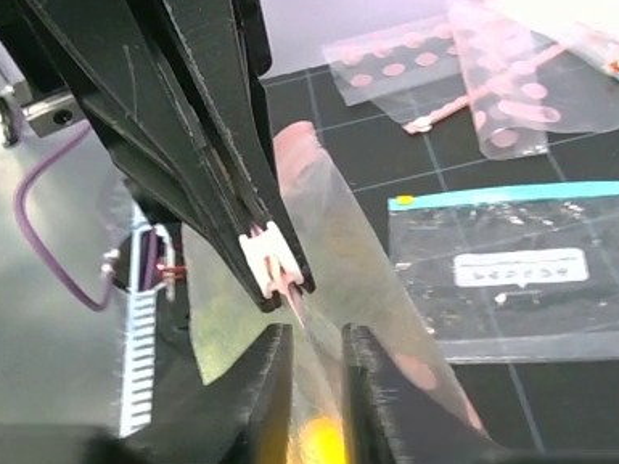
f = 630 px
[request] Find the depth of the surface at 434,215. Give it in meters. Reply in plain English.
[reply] The distance from the camera to the surface at 434,215 comes out to 0.592 m.
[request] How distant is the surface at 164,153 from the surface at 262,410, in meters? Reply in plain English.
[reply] The surface at 262,410 and the surface at 164,153 sit about 0.080 m from each other.
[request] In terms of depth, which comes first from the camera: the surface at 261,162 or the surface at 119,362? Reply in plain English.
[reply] For the surface at 261,162 versus the surface at 119,362, closer to the camera is the surface at 261,162.
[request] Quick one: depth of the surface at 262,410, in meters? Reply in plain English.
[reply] The distance from the camera to the surface at 262,410 is 0.090 m.
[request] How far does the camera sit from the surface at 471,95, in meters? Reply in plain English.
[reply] The camera sees the surface at 471,95 at a depth of 0.676 m.
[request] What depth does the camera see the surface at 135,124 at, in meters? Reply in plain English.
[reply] The camera depth at the surface at 135,124 is 0.149 m.
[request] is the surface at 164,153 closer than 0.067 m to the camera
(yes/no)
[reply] no
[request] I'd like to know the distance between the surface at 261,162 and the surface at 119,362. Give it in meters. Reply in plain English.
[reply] The surface at 119,362 lies at a distance from the surface at 261,162 of about 0.455 m.
